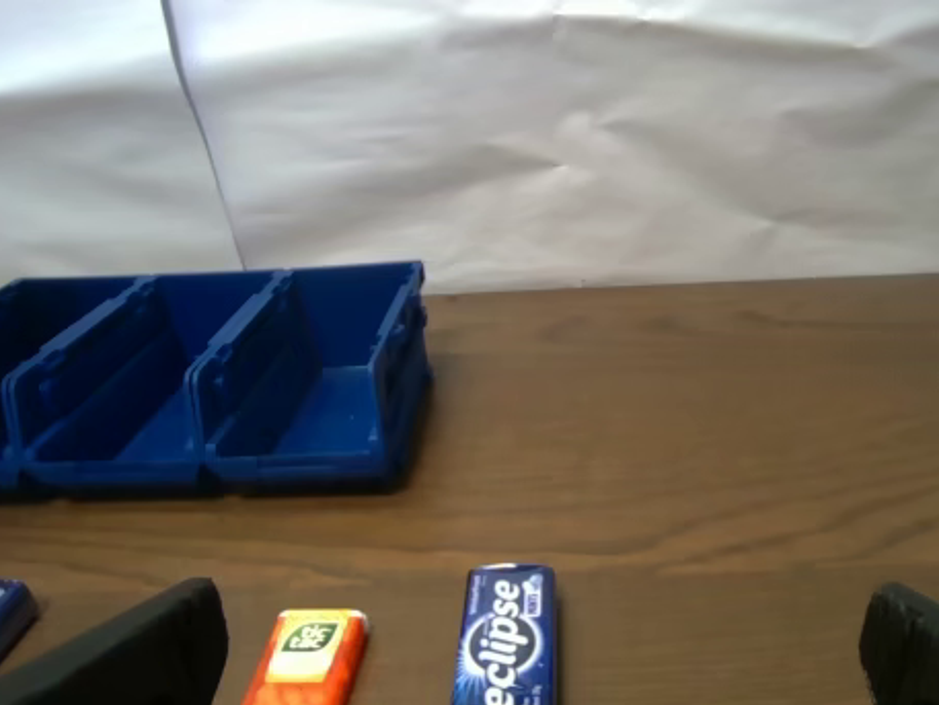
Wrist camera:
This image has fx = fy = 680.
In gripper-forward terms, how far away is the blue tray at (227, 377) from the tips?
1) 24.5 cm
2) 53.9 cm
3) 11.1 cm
1
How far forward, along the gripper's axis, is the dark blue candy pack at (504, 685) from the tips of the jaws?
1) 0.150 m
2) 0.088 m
2
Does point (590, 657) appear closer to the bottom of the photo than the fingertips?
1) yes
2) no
1
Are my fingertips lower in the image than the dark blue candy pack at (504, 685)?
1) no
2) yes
1
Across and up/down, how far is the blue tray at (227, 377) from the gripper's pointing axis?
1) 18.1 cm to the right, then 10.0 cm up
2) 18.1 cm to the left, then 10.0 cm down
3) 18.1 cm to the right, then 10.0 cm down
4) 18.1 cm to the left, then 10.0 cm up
2
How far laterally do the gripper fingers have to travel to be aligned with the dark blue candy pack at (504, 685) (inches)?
0.7 in to the left
